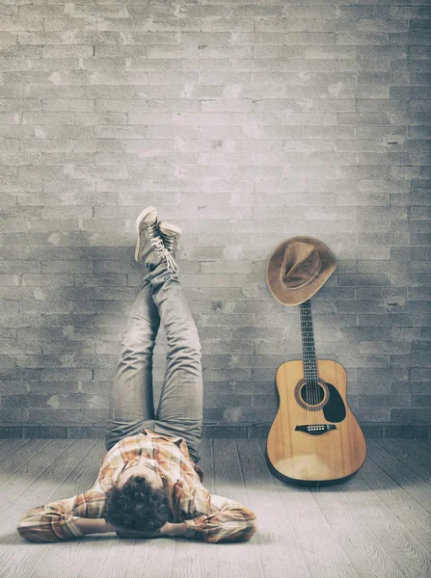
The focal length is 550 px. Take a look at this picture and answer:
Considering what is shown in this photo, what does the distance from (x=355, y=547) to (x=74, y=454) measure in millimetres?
1647

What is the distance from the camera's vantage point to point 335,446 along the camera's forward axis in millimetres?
2477

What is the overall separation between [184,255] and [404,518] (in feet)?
6.05

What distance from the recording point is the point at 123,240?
3.26m

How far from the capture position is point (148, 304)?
105 inches

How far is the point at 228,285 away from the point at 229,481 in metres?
1.19

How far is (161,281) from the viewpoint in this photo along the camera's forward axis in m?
2.68

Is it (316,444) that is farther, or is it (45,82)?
(45,82)

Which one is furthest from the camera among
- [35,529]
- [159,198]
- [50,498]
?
[159,198]

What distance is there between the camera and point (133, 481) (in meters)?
1.68

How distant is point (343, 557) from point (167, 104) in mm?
2576

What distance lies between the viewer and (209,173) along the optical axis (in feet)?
10.7

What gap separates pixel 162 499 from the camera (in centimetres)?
170

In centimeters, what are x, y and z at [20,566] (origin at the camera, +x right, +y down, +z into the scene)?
(-58, 83, 163)

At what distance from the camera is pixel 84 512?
70.4 inches

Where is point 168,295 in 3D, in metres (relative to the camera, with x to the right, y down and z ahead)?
(-0.23, 0.03, 2.63)

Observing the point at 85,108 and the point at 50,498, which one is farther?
the point at 85,108

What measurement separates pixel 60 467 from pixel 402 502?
158 cm

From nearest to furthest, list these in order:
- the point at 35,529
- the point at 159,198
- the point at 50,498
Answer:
the point at 35,529 < the point at 50,498 < the point at 159,198

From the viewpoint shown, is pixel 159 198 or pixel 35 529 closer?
pixel 35 529

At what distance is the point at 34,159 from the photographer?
3266 millimetres

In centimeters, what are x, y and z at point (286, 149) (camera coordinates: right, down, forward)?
(43, -83, 328)

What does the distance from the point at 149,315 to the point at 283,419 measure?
801 millimetres
